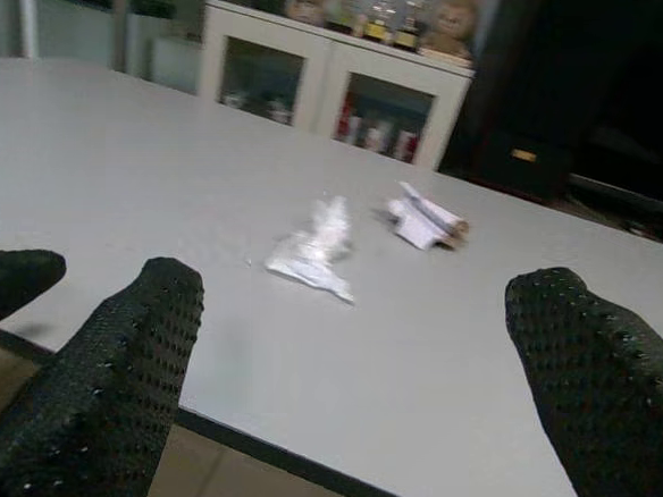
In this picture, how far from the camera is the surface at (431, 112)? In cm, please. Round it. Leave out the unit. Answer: 116
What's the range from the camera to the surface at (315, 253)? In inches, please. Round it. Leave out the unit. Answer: 16
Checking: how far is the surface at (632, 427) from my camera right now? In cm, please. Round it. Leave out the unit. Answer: 7
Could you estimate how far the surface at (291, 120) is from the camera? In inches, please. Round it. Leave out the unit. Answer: 50
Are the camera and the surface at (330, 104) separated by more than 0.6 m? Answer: yes
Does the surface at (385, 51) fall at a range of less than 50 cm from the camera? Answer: no
